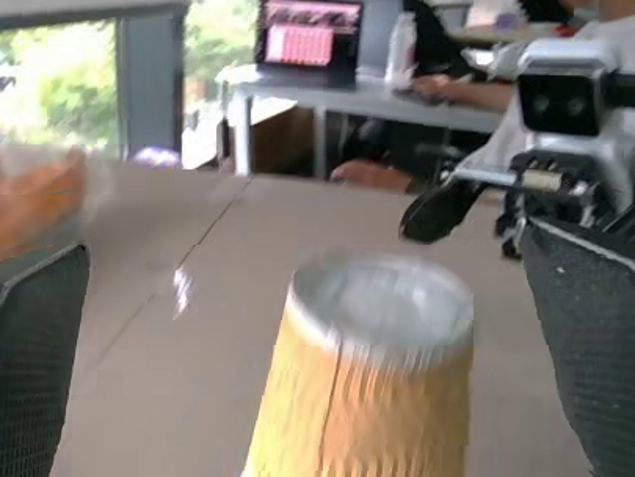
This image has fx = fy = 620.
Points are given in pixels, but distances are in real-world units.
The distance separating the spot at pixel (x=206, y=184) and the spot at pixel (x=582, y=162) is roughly 46.2 centimetres.
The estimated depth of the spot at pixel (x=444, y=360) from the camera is 18.8 centimetres.
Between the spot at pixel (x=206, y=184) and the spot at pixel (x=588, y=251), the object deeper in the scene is the spot at pixel (x=206, y=184).
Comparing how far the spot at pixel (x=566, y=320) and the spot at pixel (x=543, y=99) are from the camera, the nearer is the spot at pixel (x=566, y=320).
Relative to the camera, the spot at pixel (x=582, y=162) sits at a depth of 32.9 centimetres.
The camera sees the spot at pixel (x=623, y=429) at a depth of 8.0 centimetres.
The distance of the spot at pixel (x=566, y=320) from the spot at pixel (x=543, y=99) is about 26.3 centimetres.
